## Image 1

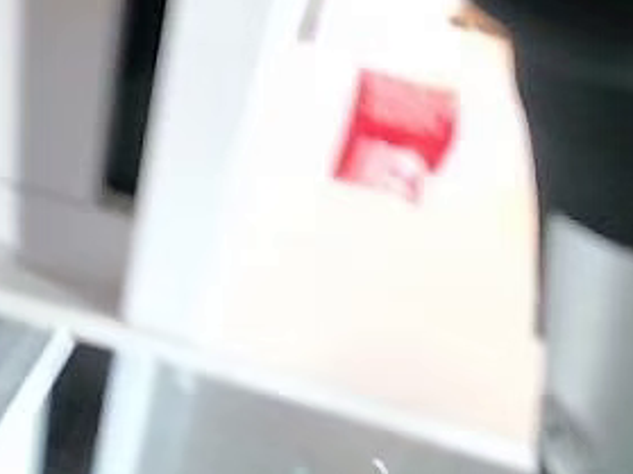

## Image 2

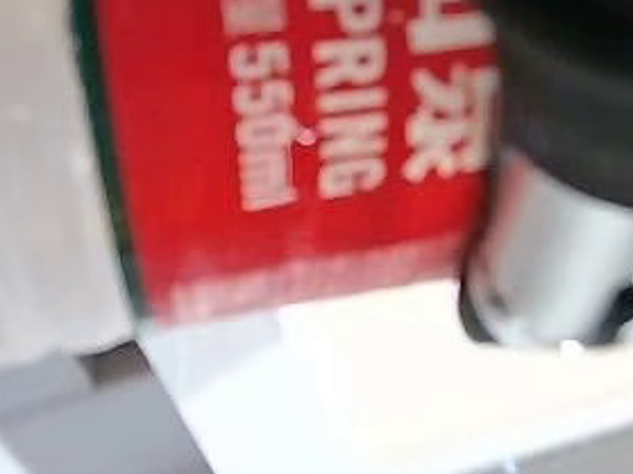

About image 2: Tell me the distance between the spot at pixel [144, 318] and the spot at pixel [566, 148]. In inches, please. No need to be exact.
2 inches
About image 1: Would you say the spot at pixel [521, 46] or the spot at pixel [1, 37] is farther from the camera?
the spot at pixel [1, 37]
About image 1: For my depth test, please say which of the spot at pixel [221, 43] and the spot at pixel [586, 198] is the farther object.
the spot at pixel [221, 43]
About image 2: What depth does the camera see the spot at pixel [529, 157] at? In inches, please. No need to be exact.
3 inches
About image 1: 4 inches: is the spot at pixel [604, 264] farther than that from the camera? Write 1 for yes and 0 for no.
0
